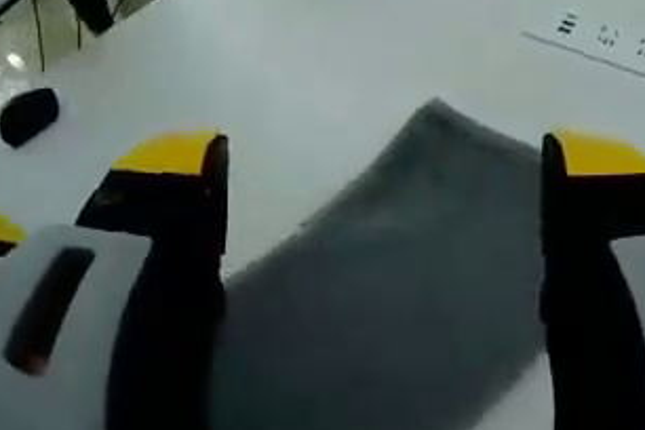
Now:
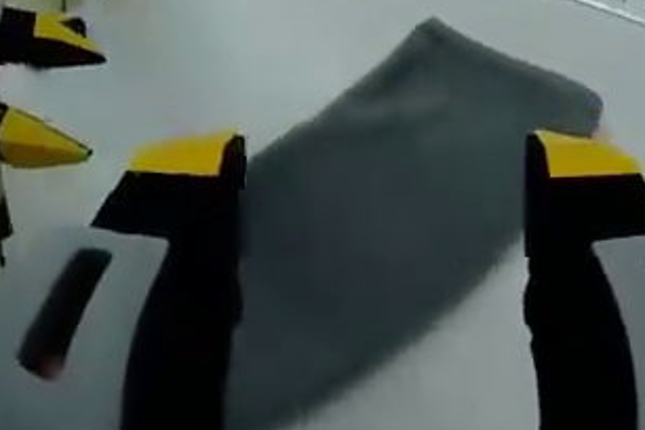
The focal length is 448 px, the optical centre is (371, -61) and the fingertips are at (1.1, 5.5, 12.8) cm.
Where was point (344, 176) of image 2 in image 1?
[345, 294]
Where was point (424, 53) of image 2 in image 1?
[427, 142]
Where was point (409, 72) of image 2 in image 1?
[411, 167]
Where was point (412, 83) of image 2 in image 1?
[414, 180]
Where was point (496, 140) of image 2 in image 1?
[512, 243]
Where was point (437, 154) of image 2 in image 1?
[446, 265]
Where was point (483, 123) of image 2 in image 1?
[497, 224]
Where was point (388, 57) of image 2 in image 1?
[387, 150]
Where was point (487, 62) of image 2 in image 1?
[498, 148]
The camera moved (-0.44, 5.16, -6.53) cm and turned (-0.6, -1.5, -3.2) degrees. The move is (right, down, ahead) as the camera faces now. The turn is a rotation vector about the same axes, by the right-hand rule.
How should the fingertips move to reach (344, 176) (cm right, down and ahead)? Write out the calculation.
Match in image 1: (345, 294)
Lens distortion: too large to triangulate
Estimated depth ≈ 28.5 cm
Right of the camera ≈ -1.9 cm
Down from the camera ≈ 16.7 cm
From the fingertips = (right, down, depth) - fingertips = (-1.9, 16.7, 28.5) - (1.1, 5.5, 12.8) = (-3.0, 11.2, 15.7) cm
Between the fingers? no
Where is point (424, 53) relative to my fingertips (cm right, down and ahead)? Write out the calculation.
Match in image 1: (427, 142)
Lens distortion: too large to triangulate
Estimated depth ≈ 37.2 cm
Right of the camera ≈ 4.5 cm
Down from the camera ≈ 9.7 cm
From the fingertips = (right, down, depth) - fingertips = (4.5, 9.7, 37.2) - (1.1, 5.5, 12.8) = (3.4, 4.2, 24.4) cm
Between the fingers? no
